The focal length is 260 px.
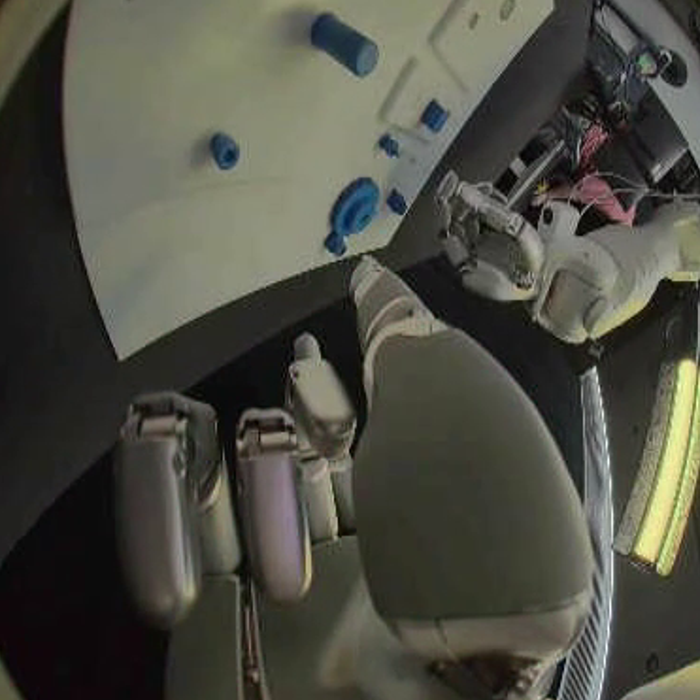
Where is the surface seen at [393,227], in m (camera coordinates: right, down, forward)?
(0.067, -0.159, 0.391)

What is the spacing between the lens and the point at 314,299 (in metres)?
0.392

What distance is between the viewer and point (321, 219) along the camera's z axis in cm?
25.4

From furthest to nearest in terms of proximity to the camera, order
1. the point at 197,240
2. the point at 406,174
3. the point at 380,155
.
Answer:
the point at 406,174 > the point at 380,155 > the point at 197,240

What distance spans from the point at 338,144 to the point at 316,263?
136 mm

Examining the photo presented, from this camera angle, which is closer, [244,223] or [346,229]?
[244,223]

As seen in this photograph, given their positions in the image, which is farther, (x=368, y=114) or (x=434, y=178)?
(x=434, y=178)

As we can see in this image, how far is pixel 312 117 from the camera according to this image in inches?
5.86

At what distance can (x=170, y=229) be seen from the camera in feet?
0.436

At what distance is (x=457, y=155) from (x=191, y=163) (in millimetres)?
370

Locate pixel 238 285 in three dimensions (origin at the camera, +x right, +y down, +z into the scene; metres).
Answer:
(-0.106, -0.050, 0.231)

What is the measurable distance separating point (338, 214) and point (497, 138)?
0.361 m

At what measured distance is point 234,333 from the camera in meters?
0.287

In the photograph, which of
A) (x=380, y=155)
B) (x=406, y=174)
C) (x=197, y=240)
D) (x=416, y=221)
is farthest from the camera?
(x=416, y=221)

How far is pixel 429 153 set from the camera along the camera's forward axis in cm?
28.7

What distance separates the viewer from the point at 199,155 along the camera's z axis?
0.364 ft

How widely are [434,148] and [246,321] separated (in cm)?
29.1

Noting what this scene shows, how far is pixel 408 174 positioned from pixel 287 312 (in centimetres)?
22.0

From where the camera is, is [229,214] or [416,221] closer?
[229,214]

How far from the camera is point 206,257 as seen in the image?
0.576 ft

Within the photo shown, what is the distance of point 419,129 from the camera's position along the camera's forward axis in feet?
0.739

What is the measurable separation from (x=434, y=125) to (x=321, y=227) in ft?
0.470

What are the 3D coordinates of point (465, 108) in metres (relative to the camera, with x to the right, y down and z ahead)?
(0.131, -0.243, 0.243)
